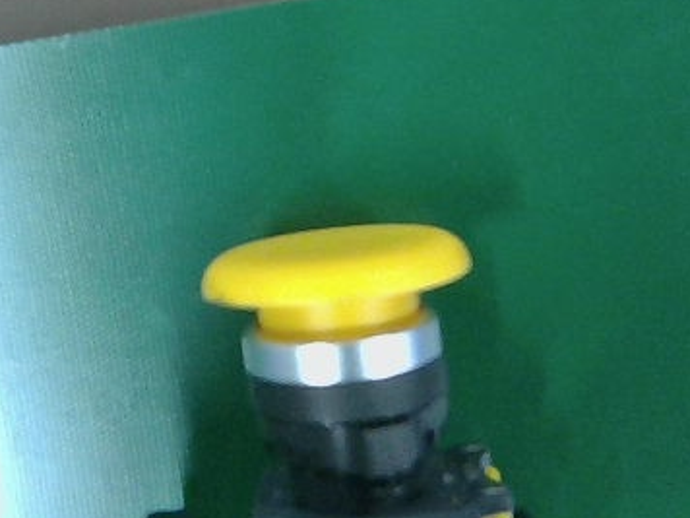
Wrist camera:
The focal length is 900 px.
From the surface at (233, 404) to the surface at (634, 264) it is 73 millimetres.
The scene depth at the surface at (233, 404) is 159 millimetres.
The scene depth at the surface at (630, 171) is 156 millimetres.
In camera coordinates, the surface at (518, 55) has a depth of 153 millimetres.
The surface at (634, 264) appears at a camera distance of 158 millimetres.
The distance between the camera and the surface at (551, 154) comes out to 156 millimetres.
